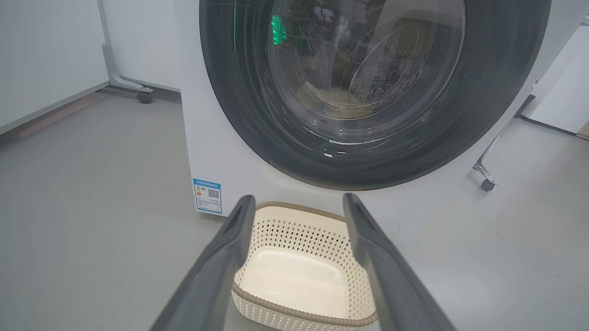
Input: Of pixel <452, 68> and pixel <64, 151>, is the latter farther from the camera?
1) Yes
2) No
Output: 1) Yes
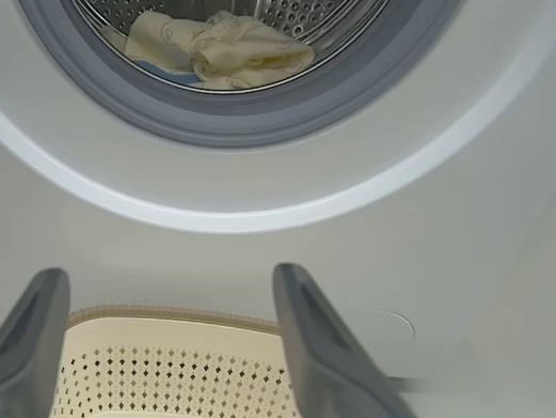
Input: Of pixel <128, 45> and pixel <399, 122>, is the latter farther from the camera?
1) No
2) Yes
Output: 1) No
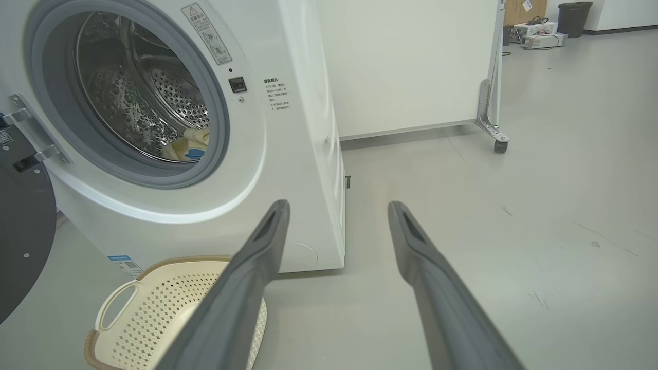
Input: Of pixel <328, 279> and pixel <558, 94>, is the latter farther from the camera?
1) Yes
2) No
Output: 1) Yes
